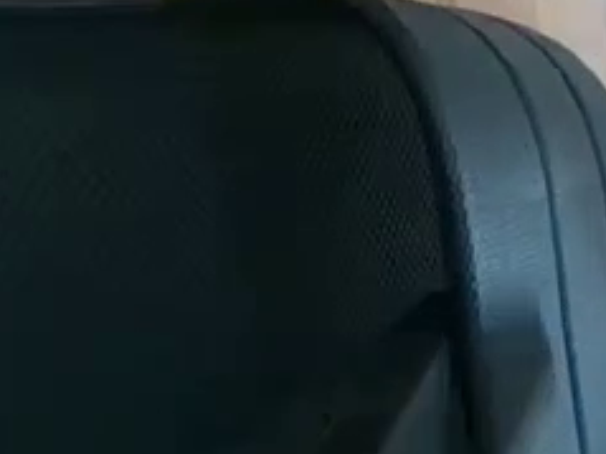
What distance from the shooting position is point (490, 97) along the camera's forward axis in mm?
103

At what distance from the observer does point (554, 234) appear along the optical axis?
0.109m

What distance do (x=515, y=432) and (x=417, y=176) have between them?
3.3 centimetres

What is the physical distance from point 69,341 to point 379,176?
4.2cm

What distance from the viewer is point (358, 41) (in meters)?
0.101

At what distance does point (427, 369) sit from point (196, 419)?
3.9 centimetres

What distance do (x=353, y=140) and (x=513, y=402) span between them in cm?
3.7

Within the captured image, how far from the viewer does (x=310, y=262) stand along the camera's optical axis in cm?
10.5

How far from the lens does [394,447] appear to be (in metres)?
0.068

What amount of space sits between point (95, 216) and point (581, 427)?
0.069 metres

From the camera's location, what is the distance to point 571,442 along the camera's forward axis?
108 millimetres

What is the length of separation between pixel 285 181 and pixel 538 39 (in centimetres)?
5.3

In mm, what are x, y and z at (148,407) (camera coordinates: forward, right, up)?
(110, -18, -22)

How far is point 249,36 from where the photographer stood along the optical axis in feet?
0.348

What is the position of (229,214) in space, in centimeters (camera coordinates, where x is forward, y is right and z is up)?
(10.8, -0.8, 0.2)

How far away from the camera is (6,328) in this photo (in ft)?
0.360

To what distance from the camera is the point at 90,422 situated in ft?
0.363

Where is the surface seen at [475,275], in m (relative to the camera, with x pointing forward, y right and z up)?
(0.095, 0.020, -0.006)
